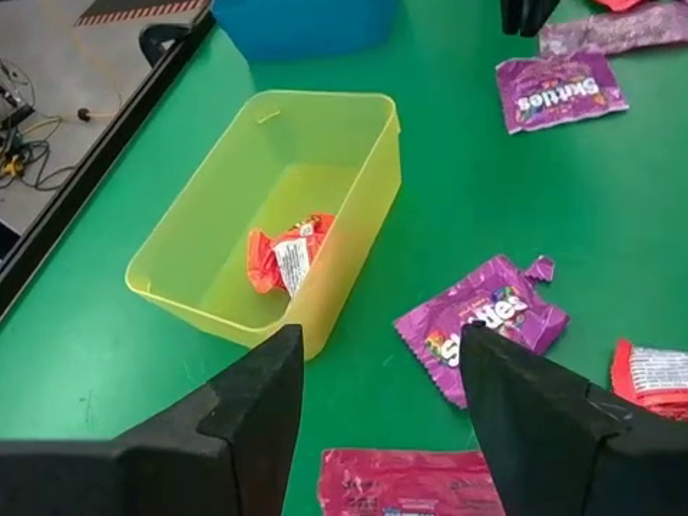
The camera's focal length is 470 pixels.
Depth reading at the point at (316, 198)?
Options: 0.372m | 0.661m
0.372m
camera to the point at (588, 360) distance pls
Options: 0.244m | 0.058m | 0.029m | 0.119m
0.244m
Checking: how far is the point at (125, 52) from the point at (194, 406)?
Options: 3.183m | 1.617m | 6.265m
3.183m
